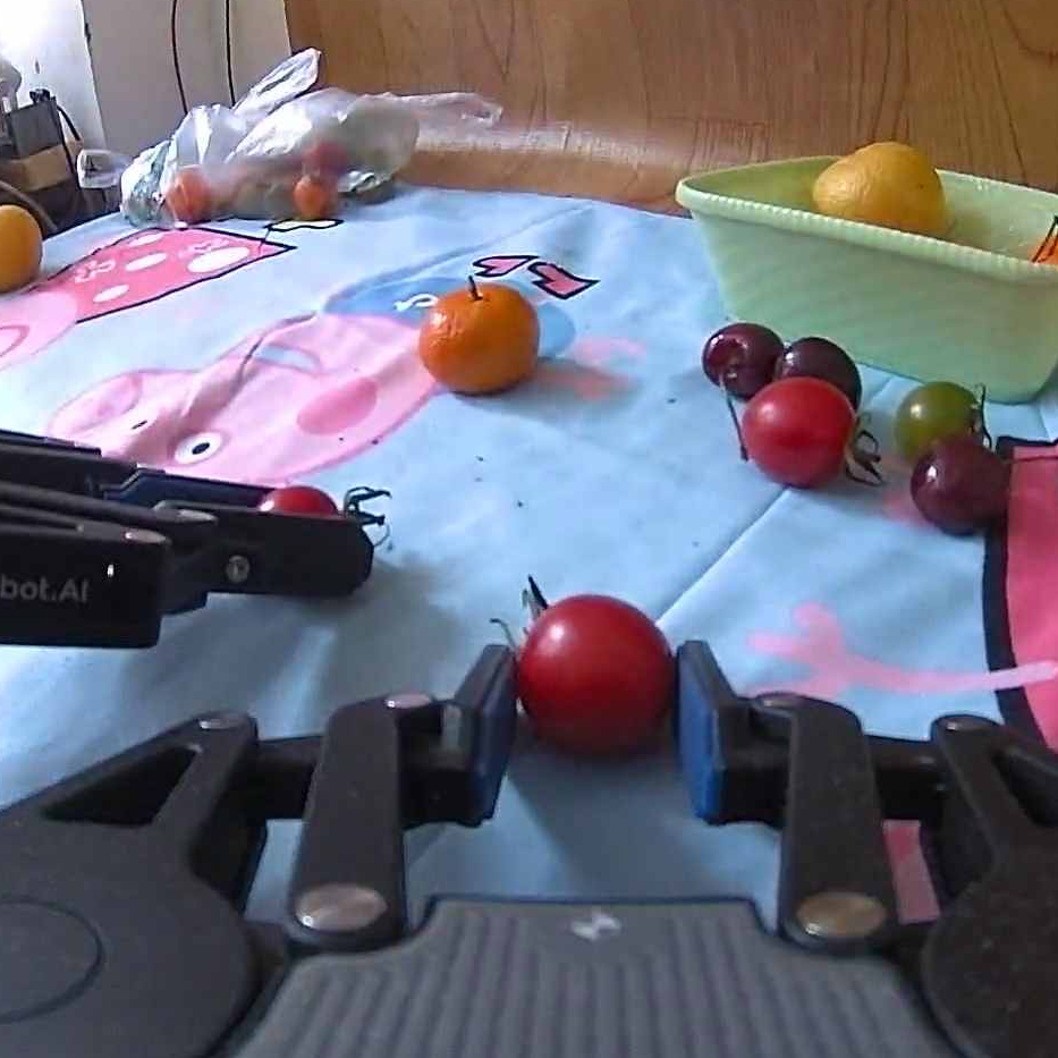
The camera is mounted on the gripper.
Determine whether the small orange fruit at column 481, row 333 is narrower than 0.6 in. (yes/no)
no
